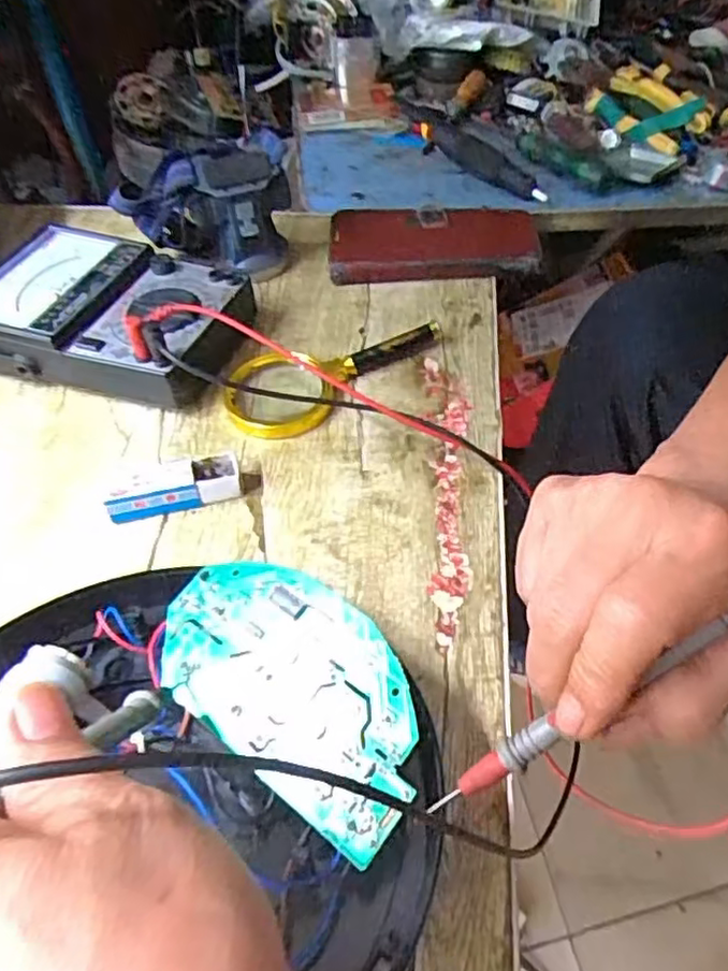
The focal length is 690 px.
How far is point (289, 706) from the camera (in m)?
0.288
